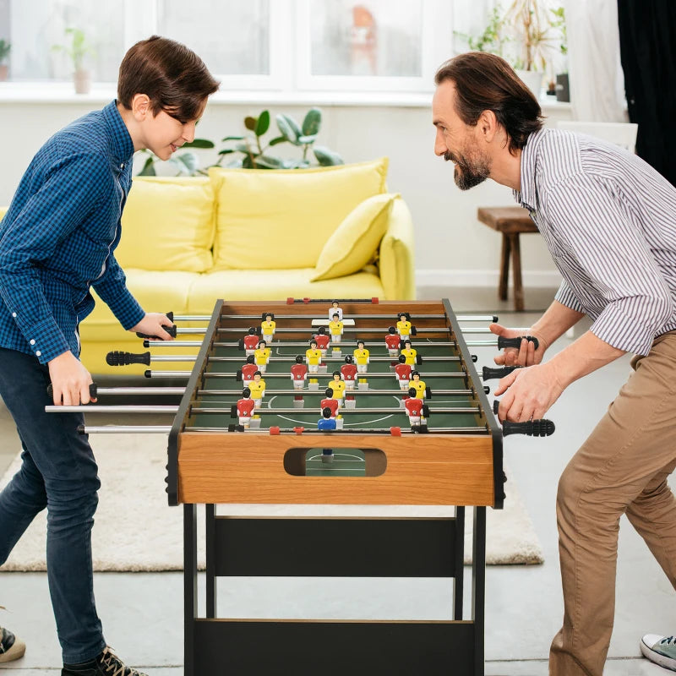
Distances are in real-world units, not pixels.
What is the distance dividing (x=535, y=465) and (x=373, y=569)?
145cm

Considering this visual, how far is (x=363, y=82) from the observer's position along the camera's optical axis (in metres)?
6.30

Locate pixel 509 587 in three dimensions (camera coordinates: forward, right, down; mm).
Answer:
(2701, 477, 696)

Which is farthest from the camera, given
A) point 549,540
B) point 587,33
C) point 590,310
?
point 587,33

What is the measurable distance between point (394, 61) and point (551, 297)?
1.84 m

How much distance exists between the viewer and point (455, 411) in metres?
1.88

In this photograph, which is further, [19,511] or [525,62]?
[525,62]

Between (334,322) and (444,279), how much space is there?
4021mm

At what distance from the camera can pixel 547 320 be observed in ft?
7.85

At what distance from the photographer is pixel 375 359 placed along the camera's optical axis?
221 cm

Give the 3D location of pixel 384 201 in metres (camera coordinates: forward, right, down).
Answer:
(4.05, 0.20, -0.57)

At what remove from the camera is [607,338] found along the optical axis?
1786mm

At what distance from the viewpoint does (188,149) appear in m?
5.99

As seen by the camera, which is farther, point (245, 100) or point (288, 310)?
point (245, 100)

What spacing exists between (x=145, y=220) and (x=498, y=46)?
2.77 meters

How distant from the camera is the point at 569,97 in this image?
6.08m

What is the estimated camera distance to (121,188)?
2061 millimetres

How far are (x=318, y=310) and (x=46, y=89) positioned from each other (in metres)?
4.35

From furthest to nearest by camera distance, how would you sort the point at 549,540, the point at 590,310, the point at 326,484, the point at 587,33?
1. the point at 587,33
2. the point at 549,540
3. the point at 590,310
4. the point at 326,484

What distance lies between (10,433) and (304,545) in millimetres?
2063

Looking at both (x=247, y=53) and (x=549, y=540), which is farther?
(x=247, y=53)

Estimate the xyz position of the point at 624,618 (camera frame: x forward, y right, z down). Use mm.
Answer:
(2549, 755, 739)

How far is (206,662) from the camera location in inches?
75.4
